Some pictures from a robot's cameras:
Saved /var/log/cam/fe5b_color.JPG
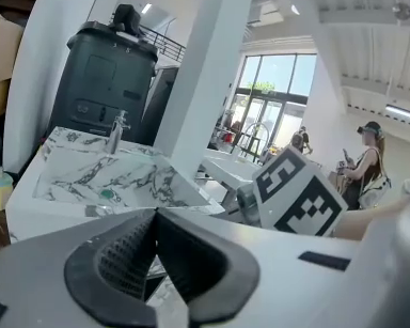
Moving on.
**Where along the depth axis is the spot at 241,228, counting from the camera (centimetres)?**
8.8

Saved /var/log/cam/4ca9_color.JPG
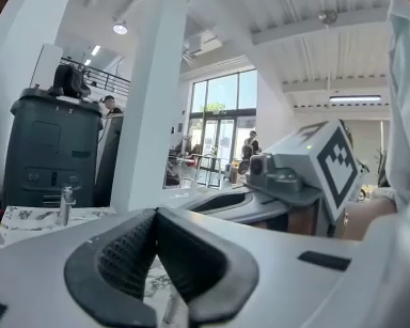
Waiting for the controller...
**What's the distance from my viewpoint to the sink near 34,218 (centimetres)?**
37.8

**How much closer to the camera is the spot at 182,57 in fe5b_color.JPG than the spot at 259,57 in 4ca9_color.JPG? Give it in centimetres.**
138.6

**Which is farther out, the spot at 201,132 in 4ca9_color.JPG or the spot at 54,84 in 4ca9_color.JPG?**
spot at 201,132 in 4ca9_color.JPG

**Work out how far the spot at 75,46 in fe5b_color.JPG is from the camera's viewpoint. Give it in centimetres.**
51.3

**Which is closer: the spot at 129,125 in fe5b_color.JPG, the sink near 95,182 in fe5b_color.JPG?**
sink near 95,182 in fe5b_color.JPG

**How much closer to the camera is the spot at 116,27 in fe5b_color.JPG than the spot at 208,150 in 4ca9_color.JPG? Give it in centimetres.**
615.2

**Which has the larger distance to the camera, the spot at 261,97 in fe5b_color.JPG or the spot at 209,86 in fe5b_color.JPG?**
spot at 261,97 in fe5b_color.JPG

